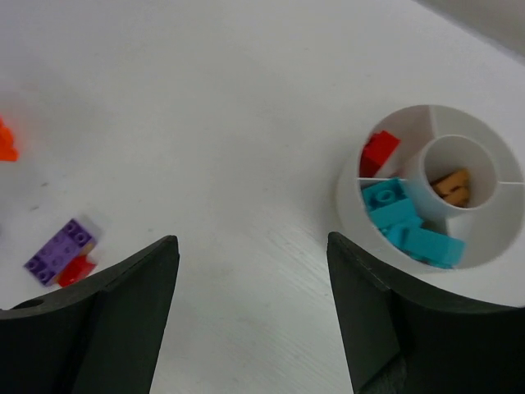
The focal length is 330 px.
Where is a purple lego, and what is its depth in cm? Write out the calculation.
Pixel: (71, 241)
Endpoints: (49, 241), (69, 263)
Size in the image = √((69 − 49)² + (263 − 241)²) = 30 px
Physical size ≈ 3.0 cm
Distance from the camera = focal length × physical size / size in the image = 330 × 3.0 / 30 = 33.0 cm
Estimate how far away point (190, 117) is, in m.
0.381
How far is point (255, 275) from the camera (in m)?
0.335
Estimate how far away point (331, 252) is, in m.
0.139
